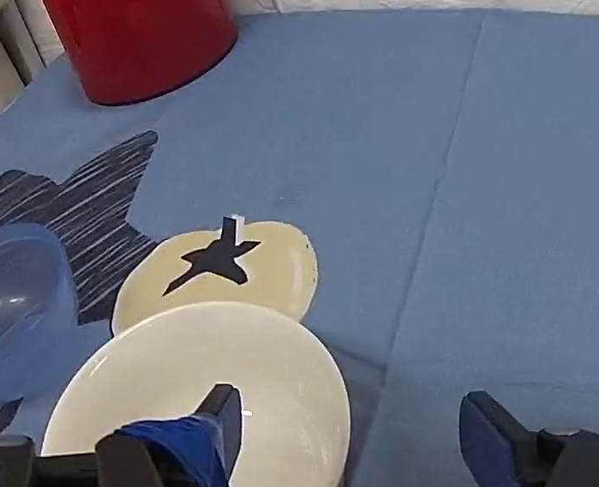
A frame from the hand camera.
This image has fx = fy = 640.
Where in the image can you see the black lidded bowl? not in this picture
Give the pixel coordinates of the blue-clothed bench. (575,201)
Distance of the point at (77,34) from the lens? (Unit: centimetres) about 44.6 cm
